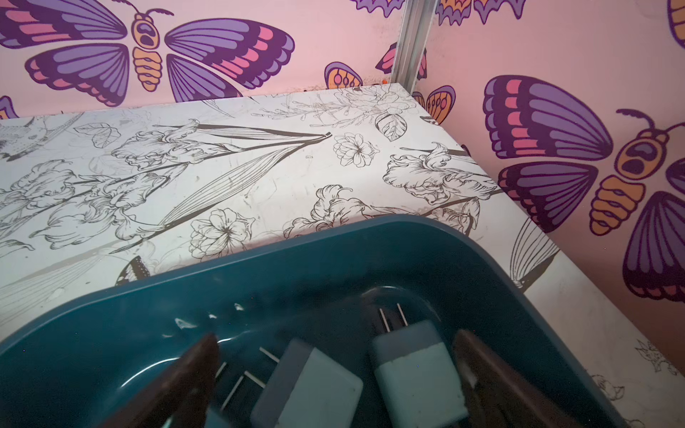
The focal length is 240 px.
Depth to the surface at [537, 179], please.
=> 11.0 in
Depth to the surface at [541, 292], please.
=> 8.0 in
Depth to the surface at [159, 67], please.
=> 13.9 in
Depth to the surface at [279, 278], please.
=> 5.8 in
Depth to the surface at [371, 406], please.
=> 5.7 in
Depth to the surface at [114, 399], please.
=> 5.3 in
